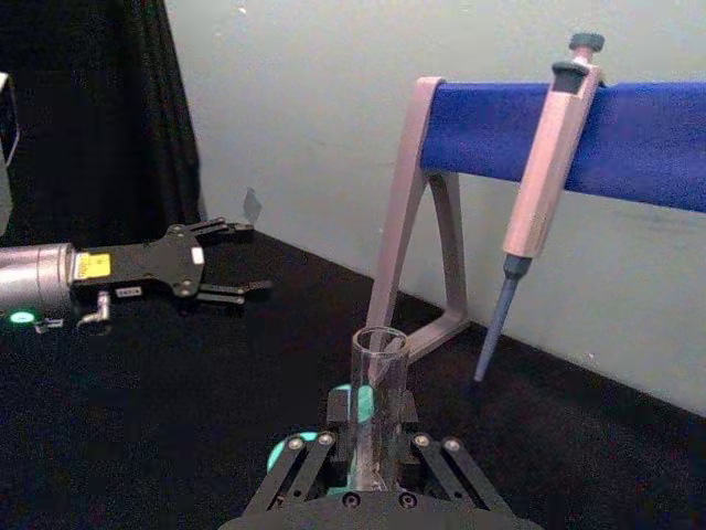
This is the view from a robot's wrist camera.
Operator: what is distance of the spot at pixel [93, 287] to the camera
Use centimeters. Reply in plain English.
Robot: The camera sees the spot at pixel [93, 287] at a depth of 33.2 centimeters.
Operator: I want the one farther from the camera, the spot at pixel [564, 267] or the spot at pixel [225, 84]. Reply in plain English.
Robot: Out of the spot at pixel [564, 267] and the spot at pixel [225, 84], the one further from the camera is the spot at pixel [225, 84].
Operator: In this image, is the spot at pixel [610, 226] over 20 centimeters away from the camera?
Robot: yes
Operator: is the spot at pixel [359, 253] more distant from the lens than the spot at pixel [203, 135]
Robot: no
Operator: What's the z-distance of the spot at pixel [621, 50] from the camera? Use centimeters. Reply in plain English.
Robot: The spot at pixel [621, 50] is at a depth of 34.6 centimeters.
